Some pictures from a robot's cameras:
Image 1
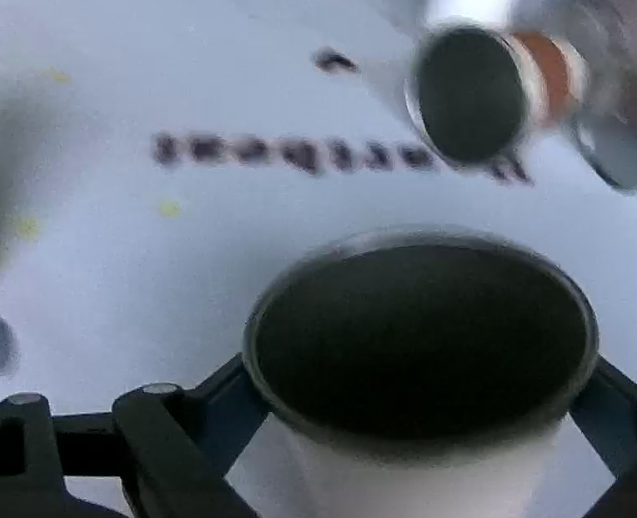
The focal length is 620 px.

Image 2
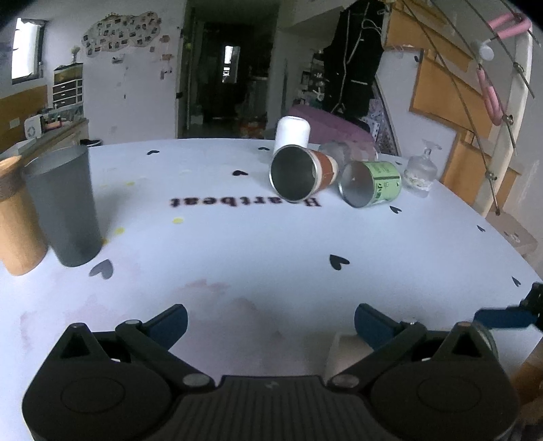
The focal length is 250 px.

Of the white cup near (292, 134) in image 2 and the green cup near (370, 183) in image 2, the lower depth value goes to the green cup.
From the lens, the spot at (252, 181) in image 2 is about 16 in away.
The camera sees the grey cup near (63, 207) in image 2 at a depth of 7 in.
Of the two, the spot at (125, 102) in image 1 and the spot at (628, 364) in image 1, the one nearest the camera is the spot at (628, 364) in image 1.
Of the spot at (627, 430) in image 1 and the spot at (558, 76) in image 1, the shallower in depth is the spot at (627, 430) in image 1.
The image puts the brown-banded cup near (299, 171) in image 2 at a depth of 13 in.
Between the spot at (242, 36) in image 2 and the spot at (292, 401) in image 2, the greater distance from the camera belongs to the spot at (242, 36) in image 2.
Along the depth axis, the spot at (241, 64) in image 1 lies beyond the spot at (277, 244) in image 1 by 4 in.
